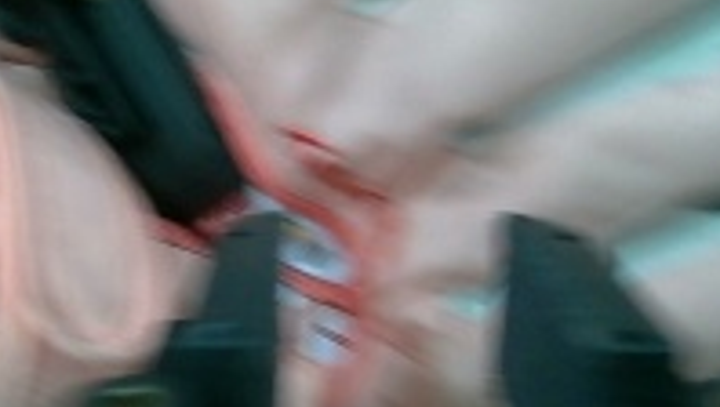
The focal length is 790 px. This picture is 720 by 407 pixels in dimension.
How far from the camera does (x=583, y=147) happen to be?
0.389 feet

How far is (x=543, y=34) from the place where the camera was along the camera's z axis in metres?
0.12

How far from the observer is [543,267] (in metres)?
0.09

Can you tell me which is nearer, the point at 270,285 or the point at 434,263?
the point at 270,285

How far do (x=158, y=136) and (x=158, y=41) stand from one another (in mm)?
16

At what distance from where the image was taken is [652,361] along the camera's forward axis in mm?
69

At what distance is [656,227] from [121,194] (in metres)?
0.09

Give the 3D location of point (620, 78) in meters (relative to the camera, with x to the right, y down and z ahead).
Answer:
(0.038, -0.018, 0.118)

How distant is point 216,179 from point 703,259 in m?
0.08

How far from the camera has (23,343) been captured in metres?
0.12

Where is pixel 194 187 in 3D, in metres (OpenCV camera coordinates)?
(-0.028, -0.003, 0.132)

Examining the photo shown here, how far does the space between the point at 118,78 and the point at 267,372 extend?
0.08 m

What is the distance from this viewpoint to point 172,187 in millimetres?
133

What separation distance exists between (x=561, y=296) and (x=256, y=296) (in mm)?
30

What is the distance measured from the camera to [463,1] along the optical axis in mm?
118

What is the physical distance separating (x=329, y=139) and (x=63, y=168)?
4.3 cm

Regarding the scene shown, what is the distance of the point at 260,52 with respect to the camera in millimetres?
131

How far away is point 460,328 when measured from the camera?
0.13 metres

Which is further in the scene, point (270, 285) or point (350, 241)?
point (350, 241)

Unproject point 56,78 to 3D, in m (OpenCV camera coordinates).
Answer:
(-0.051, -0.021, 0.130)
